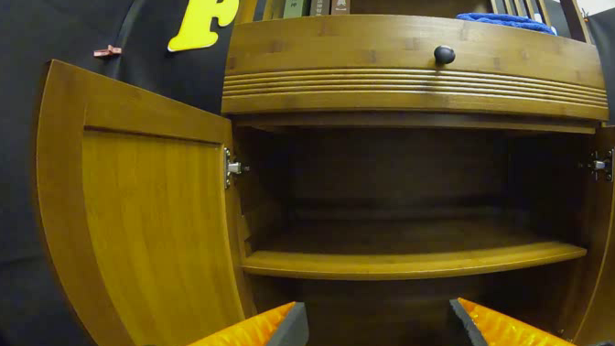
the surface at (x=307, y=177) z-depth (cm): 72.3
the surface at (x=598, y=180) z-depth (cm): 26.4
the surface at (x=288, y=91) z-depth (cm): 35.4
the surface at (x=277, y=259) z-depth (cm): 43.5
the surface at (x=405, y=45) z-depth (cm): 32.4
